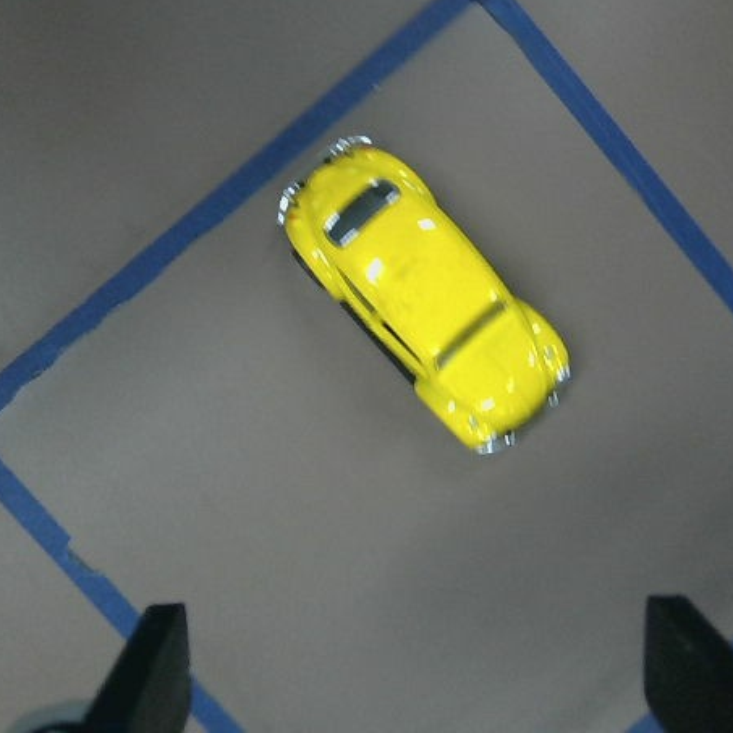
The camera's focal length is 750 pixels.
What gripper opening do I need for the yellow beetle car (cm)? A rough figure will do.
4
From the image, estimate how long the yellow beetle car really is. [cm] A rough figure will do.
11
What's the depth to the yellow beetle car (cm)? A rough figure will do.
23
